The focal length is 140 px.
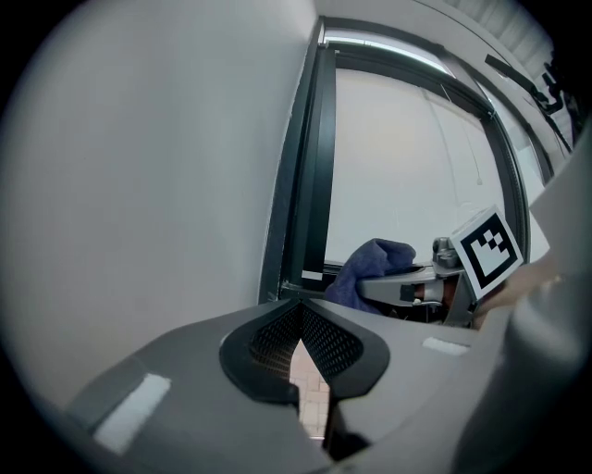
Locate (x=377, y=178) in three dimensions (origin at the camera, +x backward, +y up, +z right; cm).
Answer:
(-30.3, 13.8, 19.8)

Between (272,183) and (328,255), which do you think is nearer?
(272,183)

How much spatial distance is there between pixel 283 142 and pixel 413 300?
31.3cm

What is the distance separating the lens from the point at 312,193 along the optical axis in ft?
0.750

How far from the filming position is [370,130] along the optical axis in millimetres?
311

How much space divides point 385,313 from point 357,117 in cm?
48.1

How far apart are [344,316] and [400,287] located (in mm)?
103

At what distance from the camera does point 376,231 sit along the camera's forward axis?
0.296 m

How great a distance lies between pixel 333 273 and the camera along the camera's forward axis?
0.229m

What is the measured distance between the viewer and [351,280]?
177mm

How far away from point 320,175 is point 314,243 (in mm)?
119

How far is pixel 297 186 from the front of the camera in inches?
9.25

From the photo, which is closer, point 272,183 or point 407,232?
point 272,183

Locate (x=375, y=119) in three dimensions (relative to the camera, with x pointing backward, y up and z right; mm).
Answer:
(-311, 337, 229)

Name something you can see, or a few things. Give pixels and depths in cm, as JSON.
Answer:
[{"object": "cloth", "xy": [375, 264], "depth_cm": 17.3}]

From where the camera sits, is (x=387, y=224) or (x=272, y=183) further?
(x=387, y=224)

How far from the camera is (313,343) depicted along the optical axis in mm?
87

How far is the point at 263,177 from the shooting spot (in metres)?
0.200
